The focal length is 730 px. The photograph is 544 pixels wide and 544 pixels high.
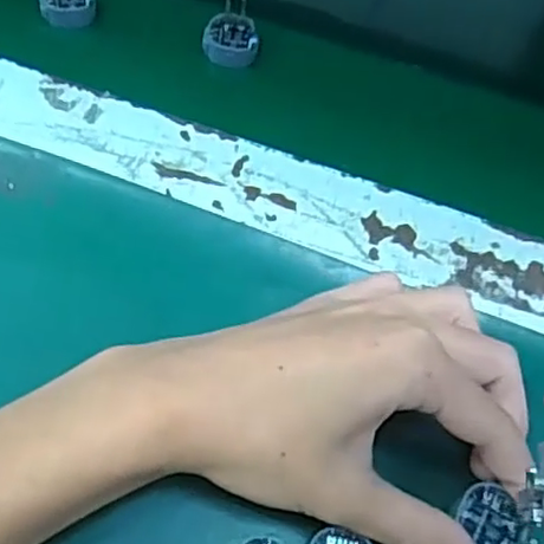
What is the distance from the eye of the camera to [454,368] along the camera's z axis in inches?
9.96

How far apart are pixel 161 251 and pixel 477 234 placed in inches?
5.72

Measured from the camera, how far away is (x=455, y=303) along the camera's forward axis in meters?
0.29

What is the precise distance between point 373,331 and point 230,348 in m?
0.05

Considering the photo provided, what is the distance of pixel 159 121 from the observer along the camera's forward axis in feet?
1.16

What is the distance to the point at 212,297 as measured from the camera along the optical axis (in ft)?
1.03

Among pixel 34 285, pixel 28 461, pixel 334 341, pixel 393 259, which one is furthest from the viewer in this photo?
pixel 393 259

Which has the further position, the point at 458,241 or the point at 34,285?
the point at 458,241

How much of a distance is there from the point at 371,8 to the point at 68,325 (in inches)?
42.51

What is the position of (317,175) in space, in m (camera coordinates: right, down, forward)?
(0.021, -0.046, 0.349)

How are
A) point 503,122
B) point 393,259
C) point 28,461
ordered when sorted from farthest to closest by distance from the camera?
1. point 503,122
2. point 393,259
3. point 28,461

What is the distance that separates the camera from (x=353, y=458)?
0.25 meters

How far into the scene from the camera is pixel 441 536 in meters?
0.26

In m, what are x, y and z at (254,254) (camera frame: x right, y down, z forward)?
(-0.008, -0.008, 0.324)

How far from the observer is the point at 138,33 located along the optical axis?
40.3cm

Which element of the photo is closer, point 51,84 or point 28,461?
point 28,461

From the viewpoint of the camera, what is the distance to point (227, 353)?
0.802 ft

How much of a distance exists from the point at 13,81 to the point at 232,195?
0.416ft

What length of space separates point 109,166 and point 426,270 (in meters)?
0.15

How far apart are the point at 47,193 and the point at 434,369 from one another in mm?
182

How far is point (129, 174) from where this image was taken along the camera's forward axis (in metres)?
0.33

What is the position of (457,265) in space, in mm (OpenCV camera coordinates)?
(83, -3, 334)

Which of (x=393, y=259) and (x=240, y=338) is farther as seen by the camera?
(x=393, y=259)
